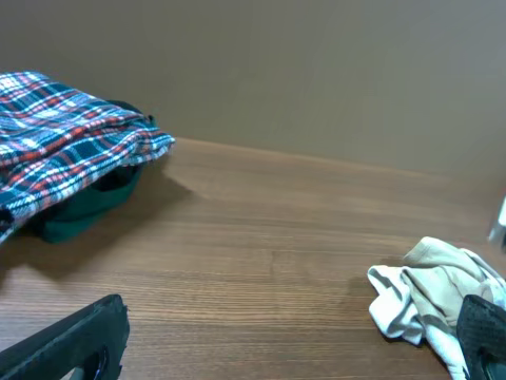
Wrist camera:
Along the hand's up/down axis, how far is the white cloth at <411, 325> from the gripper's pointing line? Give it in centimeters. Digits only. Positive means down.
17.5
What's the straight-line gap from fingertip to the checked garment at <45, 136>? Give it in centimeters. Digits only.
38.4
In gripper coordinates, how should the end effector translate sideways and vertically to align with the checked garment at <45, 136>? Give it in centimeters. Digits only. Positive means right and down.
(-26.5, 3.4)
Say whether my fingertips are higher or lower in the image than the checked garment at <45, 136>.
lower
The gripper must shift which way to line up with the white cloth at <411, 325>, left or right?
right
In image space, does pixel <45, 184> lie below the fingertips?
no
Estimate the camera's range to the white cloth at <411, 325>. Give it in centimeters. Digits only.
31.2
